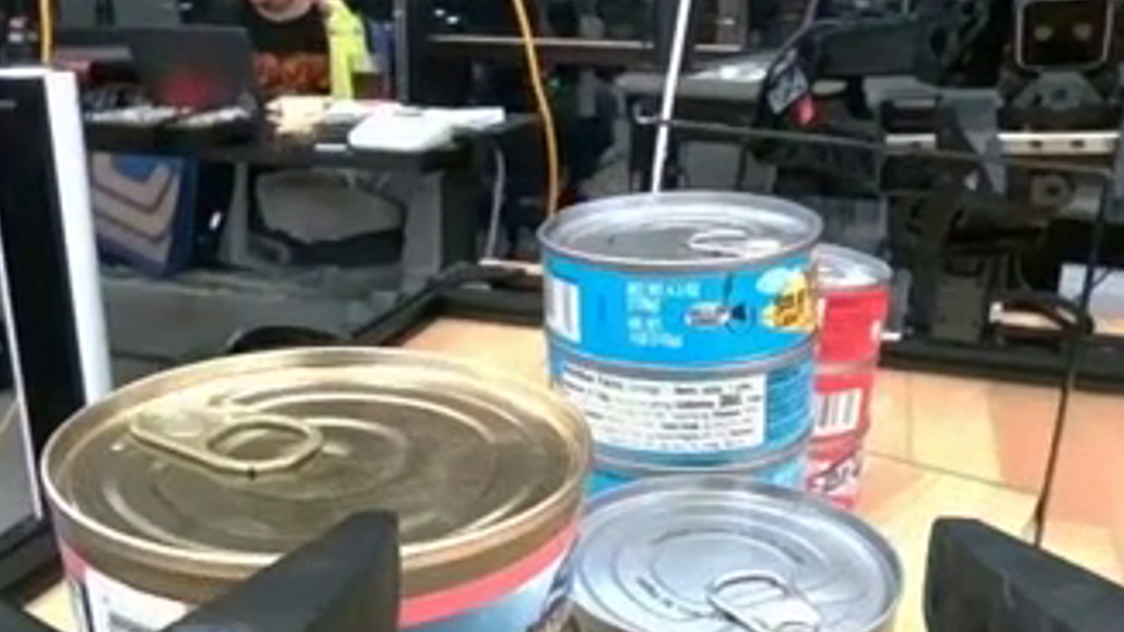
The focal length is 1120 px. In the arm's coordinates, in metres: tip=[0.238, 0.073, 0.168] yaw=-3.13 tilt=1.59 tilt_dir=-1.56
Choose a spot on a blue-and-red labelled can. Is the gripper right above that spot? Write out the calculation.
Blue-and-red labelled can: at (675, 269)
Spot straight below the gripper: below the image
Offset right in the image ≈ 0.020 m
Offset up in the image ≈ 0.200 m
Image right, in the arm's axes = (cos(yaw), sin(yaw)) = (cos(-3.13), sin(-3.13)) = (-1.000, -0.012)
Image up, in the arm's axes = (-sin(yaw), cos(yaw)) = (0.012, -1.000)
Move = offset right * image right + offset up * image up = 0.020 * (-1.000, -0.012) + 0.200 * (0.012, -1.000) = (-0.018, -0.200) m
New position = tip + move = (0.238, 0.073) + (-0.018, -0.200) = (0.220, -0.127) m
Distance to move = sqrt((-0.018)^2 + (-0.200)^2) = 0.201 m
Lined up (within 0.02 m)? 0.201 >= 0.02, so no
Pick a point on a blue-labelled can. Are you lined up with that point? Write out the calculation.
Blue-labelled can: at (713, 413)
Spot straight below the gripper: below the image
Offset right in the image ≈ 0.033 m
Offset up in the image ≈ 0.200 m
Image right, in the arm's axes = (cos(yaw), sin(yaw)) = (cos(-3.13), sin(-3.13)) = (-1.000, -0.012)
Image up, in the arm's axes = (-sin(yaw), cos(yaw)) = (0.012, -1.000)
Move = offset right * image right + offset up * image up = 0.033 * (-1.000, -0.012) + 0.200 * (0.012, -1.000) = (-0.031, -0.200) m
New position = tip + move = (0.238, 0.073) + (-0.031, -0.200) = (0.207, -0.127) m
Distance to move = sqrt((-0.031)^2 + (-0.200)^2) = 0.202 m
Lined up (within 0.02 m)? 0.202 >= 0.02, so no
